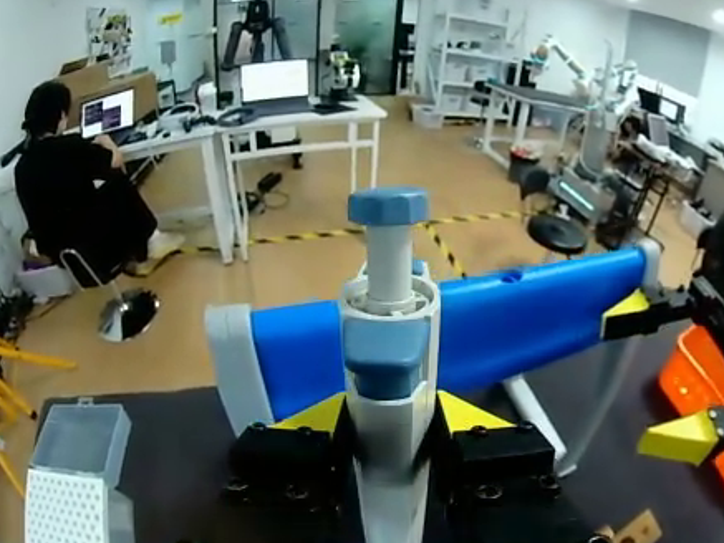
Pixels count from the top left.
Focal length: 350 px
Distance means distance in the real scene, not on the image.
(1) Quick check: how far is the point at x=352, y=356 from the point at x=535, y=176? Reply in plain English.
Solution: Around 170.9 centimetres.
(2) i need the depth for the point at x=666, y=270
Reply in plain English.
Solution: Close to 185.0 centimetres.
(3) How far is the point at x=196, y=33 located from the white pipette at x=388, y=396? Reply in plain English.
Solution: That's roughly 580.6 centimetres.
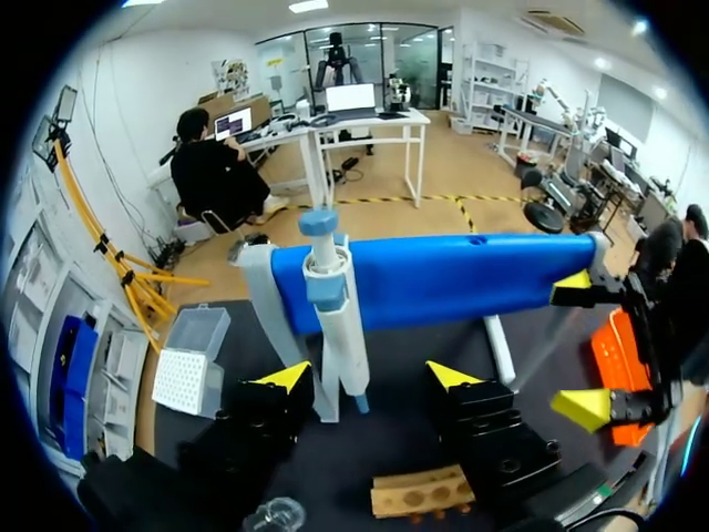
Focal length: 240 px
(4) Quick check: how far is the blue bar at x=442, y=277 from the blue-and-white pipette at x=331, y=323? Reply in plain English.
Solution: Around 7.5 centimetres.
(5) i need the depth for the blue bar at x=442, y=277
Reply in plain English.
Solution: Close to 14.6 centimetres.
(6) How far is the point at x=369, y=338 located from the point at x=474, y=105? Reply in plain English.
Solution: That's roughly 438.9 centimetres.
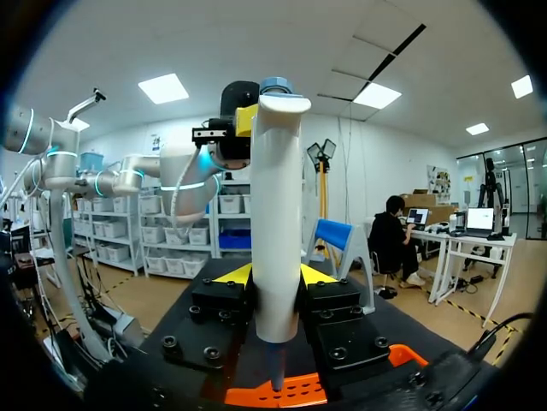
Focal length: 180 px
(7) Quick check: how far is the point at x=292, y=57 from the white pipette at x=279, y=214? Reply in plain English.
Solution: Around 212.4 centimetres.
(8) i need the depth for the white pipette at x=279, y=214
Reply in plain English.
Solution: Close to 7.9 centimetres.
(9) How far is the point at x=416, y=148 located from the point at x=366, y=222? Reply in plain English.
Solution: That's roughly 236.0 centimetres.
